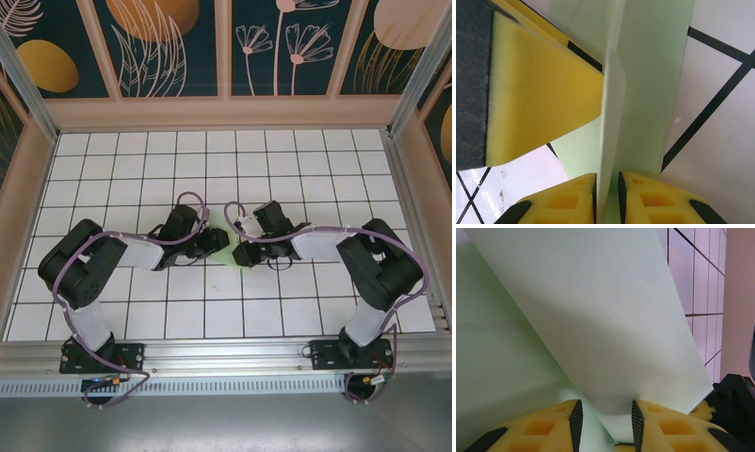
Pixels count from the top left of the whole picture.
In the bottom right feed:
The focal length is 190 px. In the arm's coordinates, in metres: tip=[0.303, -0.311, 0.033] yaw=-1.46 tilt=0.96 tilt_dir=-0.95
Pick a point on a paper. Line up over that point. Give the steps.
Paper: at (596, 321)
Spot straight below the gripper: (593, 403)
Error right in the picture ≈ -0.012 m
Error up in the picture ≈ 0.043 m
Picture right, in the arm's axes = (cos(yaw), sin(yaw)) = (cos(-1.46), sin(-1.46)) = (0.111, -0.994)
Picture up, in the arm's axes = (-sin(yaw), cos(yaw)) = (0.994, 0.111)
Move = error right × picture right + error up × picture up = -0.012 × (0.111, -0.994) + 0.043 × (0.994, 0.111) = (0.041, 0.017) m
Target = tip + move = (0.303, -0.311) + (0.041, 0.017) = (0.344, -0.294) m
Distance to move = √(0.041² + 0.017²) = 0.044 m
Already lined up (within 0.02 m)? 0.044 ≥ 0.02, so no
